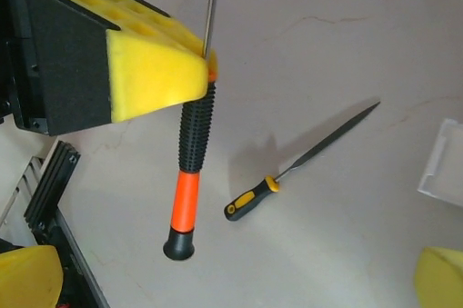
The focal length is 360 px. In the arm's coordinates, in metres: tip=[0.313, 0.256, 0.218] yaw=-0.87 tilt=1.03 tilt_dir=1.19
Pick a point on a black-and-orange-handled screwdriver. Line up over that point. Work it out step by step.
Black-and-orange-handled screwdriver: pixel (191, 157)
Going straight down, the gripper lands at: (417, 277)
Offset right in the picture: about -0.047 m
Offset up in the picture: about 0.047 m
Picture right, in the arm's axes = (cos(yaw), sin(yaw)) = (cos(-0.87), sin(-0.87)) = (0.645, -0.764)
Picture up, in the arm's axes = (-sin(yaw), cos(yaw)) = (0.764, 0.645)
Move = offset right * picture right + offset up * picture up = -0.047 * (0.645, -0.764) + 0.047 * (0.764, 0.645) = (0.006, 0.066) m
Goal = tip + move = (0.313, 0.256) + (0.006, 0.066) = (0.319, 0.322) m
Length of the move = sqrt(0.006^2 + 0.066^2) = 0.066 m
Lined up to begin with (within 0.02 m)? 0.066 >= 0.02, so no
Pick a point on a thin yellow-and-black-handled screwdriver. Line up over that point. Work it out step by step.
Thin yellow-and-black-handled screwdriver: pixel (294, 166)
Going straight down, the gripper lands at: (417, 277)
Offset right in the picture: about -0.088 m
Offset up in the picture: about 0.095 m
Picture right, in the arm's axes = (cos(yaw), sin(yaw)) = (cos(-0.87), sin(-0.87)) = (0.645, -0.764)
Picture up, in the arm's axes = (-sin(yaw), cos(yaw)) = (0.764, 0.645)
Move = offset right * picture right + offset up * picture up = -0.088 * (0.645, -0.764) + 0.095 * (0.764, 0.645) = (0.016, 0.129) m
Goal = tip + move = (0.313, 0.256) + (0.016, 0.129) = (0.329, 0.385) m
Length of the move = sqrt(0.016^2 + 0.129^2) = 0.130 m
Lined up to begin with (within 0.02 m)? 0.130 >= 0.02, so no
